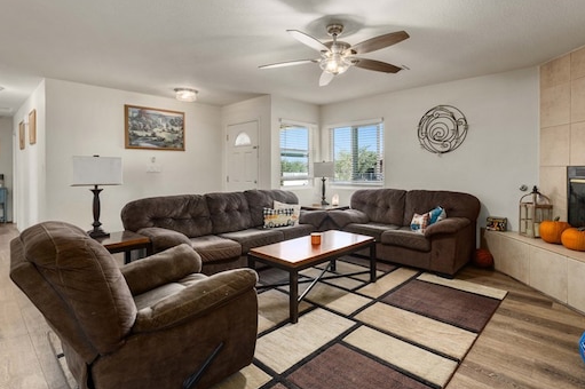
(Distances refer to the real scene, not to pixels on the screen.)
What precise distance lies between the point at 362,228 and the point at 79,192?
12.7ft

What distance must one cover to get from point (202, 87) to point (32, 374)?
374 cm

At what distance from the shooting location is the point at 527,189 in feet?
11.9

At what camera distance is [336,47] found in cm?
248

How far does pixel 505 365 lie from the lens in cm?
193

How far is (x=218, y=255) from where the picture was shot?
10.5ft

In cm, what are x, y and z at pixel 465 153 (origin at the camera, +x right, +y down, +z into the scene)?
(239, -57, 414)

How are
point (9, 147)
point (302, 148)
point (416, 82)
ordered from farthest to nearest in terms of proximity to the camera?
point (9, 147) → point (302, 148) → point (416, 82)

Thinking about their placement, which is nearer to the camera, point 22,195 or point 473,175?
point 473,175

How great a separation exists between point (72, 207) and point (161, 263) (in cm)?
304

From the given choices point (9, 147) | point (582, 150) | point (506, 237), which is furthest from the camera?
point (9, 147)

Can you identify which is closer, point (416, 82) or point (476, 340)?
point (476, 340)

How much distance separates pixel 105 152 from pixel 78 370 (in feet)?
12.6

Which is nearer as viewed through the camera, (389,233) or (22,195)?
(389,233)

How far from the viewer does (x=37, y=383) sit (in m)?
1.95

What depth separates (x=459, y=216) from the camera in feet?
12.8

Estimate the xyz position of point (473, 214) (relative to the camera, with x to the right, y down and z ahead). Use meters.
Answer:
(2.29, 0.25, 3.84)

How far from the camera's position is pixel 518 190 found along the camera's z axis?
12.2 feet

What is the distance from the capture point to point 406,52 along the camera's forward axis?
3116mm

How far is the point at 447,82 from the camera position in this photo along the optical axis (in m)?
4.22

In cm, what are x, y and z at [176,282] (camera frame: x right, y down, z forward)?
(-80, 61, 229)

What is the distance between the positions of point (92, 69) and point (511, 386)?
489 centimetres

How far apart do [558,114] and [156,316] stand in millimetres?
4164
